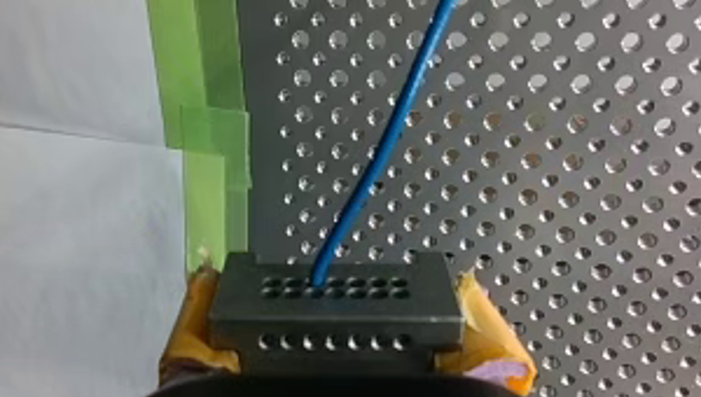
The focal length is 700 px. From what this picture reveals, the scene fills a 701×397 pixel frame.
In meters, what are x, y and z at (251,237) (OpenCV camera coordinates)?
(-0.059, 0.023, 0.416)

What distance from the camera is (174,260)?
435 millimetres

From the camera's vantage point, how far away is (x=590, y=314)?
39.1 cm

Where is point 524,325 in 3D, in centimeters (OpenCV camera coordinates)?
(9.8, 7.2, 40.2)

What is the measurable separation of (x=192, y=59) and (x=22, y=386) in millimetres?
306

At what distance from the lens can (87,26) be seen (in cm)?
38.7

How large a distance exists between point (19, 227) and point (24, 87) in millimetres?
99

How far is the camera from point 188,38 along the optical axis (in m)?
0.377

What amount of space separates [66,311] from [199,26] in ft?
0.757

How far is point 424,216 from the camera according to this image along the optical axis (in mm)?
389

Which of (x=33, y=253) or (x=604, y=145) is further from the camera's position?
(x=33, y=253)

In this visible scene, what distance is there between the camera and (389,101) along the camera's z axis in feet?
1.209

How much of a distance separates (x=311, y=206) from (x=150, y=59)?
12.1 cm

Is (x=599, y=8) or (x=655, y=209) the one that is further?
(x=655, y=209)

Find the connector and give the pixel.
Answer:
(335, 286)

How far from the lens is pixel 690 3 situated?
1.073ft

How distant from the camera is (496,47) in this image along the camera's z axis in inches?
13.80
